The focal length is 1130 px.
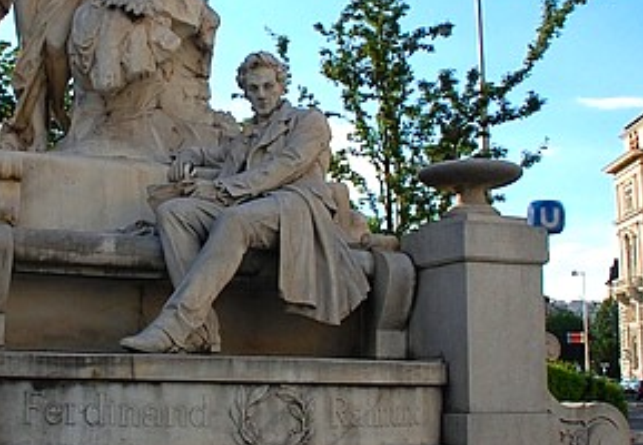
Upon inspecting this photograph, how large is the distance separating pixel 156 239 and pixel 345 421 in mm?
1659

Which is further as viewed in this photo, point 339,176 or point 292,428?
point 339,176

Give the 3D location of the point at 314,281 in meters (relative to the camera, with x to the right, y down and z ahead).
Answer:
(-0.05, 0.37, 7.18)

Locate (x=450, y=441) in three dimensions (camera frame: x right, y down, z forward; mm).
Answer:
(826, 1421, 7519)

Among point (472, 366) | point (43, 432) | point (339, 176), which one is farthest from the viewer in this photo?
point (339, 176)

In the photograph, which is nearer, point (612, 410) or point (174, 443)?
point (174, 443)

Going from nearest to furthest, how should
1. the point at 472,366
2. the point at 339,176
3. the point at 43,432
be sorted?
the point at 43,432
the point at 472,366
the point at 339,176

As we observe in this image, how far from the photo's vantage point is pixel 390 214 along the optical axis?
17.4 m

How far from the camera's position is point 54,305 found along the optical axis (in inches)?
289

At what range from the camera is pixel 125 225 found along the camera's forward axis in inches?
305

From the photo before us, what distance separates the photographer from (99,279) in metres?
7.33

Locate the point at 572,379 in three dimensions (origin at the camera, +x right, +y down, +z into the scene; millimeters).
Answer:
(3006, 1890, 14153)

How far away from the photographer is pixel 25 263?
6.82 metres

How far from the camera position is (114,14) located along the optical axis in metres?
8.28

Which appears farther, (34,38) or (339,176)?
(339,176)

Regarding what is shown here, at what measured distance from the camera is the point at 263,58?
7.88 metres

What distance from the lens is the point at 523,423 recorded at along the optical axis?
25.0ft

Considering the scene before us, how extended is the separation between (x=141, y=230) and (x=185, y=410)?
1553mm

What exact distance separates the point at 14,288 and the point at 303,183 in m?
2.02

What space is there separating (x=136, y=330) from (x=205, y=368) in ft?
4.42

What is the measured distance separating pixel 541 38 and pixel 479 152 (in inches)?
89.7

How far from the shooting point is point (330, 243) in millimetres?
7282

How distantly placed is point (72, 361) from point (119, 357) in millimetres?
262
